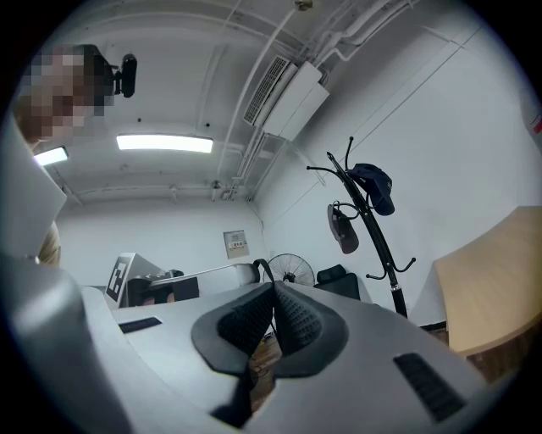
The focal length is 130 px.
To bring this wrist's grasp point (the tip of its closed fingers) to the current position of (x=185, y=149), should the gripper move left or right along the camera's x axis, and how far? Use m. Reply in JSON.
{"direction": "left", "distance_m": 1.159}

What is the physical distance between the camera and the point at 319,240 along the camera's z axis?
1.81 meters

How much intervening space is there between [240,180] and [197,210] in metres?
1.15

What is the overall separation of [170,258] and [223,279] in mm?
2664

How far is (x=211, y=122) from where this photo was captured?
5.534 ft

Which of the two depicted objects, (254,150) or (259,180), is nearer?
(254,150)

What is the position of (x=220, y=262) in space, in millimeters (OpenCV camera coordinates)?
(-1011, 823, 2363)

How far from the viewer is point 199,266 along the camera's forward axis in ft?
7.01

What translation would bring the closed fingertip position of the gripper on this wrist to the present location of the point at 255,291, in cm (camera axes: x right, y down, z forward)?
(-0.5, -0.1, -1.9)

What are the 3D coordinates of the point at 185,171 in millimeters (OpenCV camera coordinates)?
(-1729, -977, 2213)

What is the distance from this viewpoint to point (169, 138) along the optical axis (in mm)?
1178

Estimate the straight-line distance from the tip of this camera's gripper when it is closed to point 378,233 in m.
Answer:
0.65

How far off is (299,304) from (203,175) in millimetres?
2970

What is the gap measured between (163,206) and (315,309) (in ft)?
10.66

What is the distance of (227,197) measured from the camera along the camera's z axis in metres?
3.02

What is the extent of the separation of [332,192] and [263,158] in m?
1.57

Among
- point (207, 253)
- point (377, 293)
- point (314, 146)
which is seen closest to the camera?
point (377, 293)

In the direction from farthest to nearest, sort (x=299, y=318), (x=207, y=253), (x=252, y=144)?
(x=207, y=253) → (x=252, y=144) → (x=299, y=318)

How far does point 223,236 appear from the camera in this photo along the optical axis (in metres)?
2.63

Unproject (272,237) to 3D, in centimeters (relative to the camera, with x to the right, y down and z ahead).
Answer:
(0.2, 38.5, 282.1)

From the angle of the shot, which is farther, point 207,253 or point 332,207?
point 207,253

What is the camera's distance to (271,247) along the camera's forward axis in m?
2.87

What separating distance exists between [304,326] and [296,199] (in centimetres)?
217.5

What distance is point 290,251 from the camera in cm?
236.3

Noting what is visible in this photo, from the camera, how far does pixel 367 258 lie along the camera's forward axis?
1.25 meters

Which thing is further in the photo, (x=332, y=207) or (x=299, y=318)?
(x=332, y=207)

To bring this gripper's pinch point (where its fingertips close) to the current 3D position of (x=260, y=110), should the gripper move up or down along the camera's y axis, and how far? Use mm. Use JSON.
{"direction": "up", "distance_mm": 1455}
